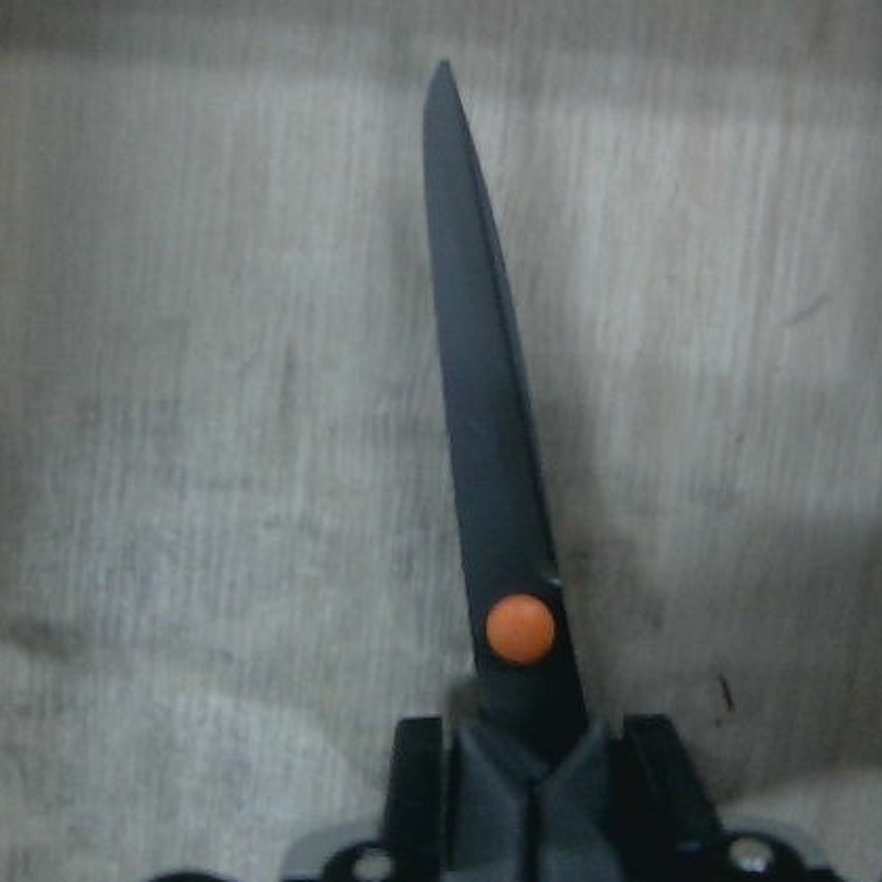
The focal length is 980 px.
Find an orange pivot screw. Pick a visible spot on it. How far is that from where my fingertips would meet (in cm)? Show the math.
Where the fingertips would meet: pixel (534, 764), depth ≈ 16.0 cm
Orange pivot screw: pixel (520, 624), depth ≈ 14.1 cm
Ahead = object depth − fingertip depth = 14.1 − 16.0 = -1.9 cm
Right of the fingertips ≈ -0.3 cm
Down from the fingertips ≈ -2.7 cm
Straight-line distance = √(ahead² + right² + down²) = √((-1.9)² + (-0.3)² + (-2.7)²) = 3.3 cm
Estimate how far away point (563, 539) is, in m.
0.153
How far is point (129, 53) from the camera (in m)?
0.149
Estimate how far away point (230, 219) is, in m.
0.151
